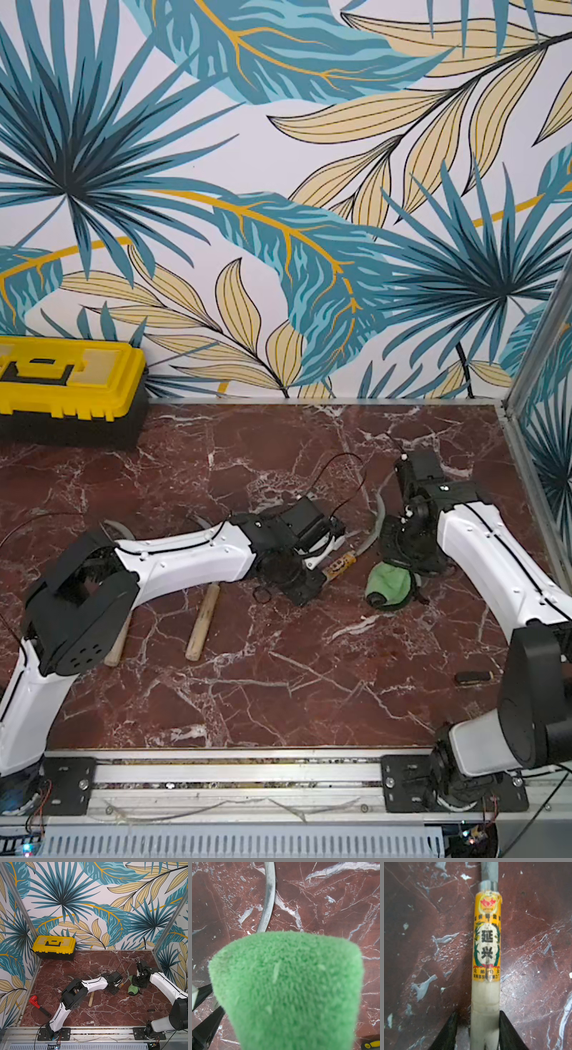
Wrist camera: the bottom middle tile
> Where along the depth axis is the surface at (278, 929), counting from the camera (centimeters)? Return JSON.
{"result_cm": 17.4}
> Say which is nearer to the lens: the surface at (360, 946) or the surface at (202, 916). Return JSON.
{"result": "surface at (360, 946)"}
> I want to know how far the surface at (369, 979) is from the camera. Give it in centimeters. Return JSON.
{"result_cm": 17.2}
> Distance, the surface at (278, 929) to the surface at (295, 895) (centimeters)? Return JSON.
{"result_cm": 5.4}
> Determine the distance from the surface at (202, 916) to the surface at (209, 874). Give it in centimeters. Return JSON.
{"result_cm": 6.4}
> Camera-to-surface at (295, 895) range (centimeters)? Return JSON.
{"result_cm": 15.8}
